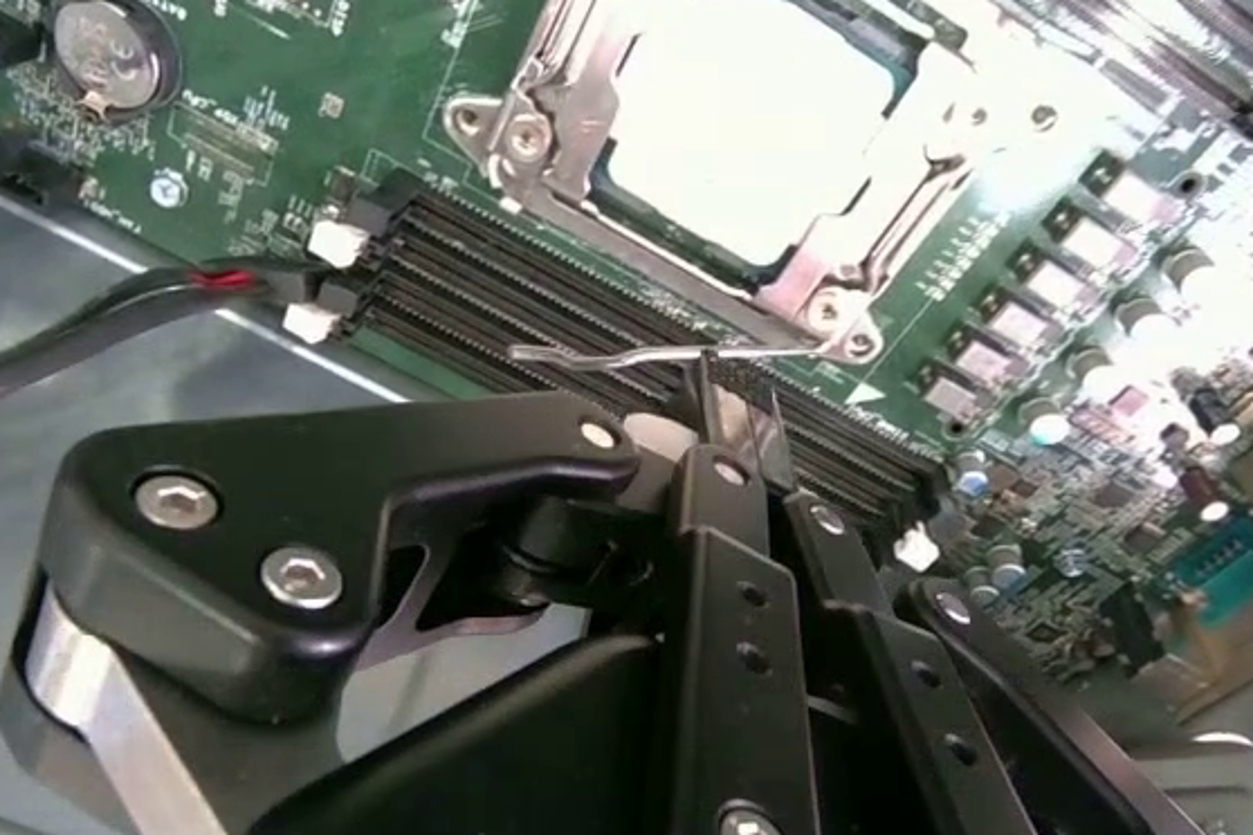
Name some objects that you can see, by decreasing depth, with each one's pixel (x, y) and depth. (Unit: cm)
- black memory slot: [447, 281]; 19.4 cm
- black cable: [239, 274]; 17.7 cm

